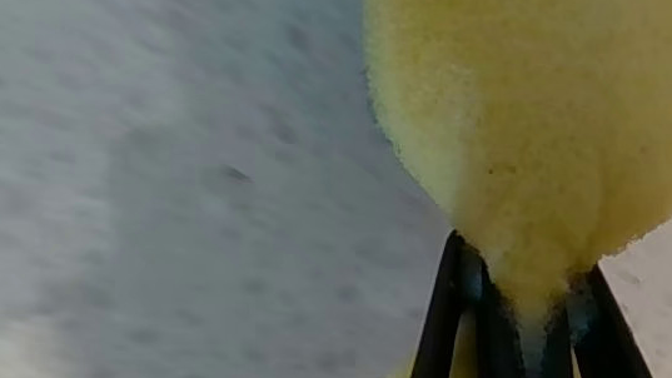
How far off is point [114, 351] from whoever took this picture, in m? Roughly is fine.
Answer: around 0.14 m
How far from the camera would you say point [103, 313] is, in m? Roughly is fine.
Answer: around 0.14 m
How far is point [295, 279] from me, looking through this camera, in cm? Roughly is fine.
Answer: around 15 cm
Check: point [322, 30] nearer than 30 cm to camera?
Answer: yes
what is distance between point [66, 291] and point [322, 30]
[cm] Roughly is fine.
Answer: around 6 cm
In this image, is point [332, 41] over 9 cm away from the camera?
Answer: yes
